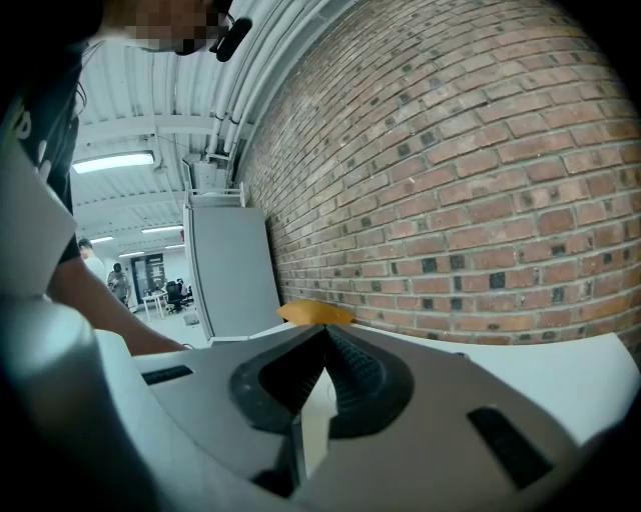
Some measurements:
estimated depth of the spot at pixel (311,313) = 536 mm.
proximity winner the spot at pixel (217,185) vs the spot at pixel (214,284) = The spot at pixel (214,284).
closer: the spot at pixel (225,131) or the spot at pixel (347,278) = The spot at pixel (347,278).
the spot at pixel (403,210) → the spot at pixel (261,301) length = 983 mm.
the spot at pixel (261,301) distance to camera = 972 mm.
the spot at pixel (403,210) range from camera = 411 mm.
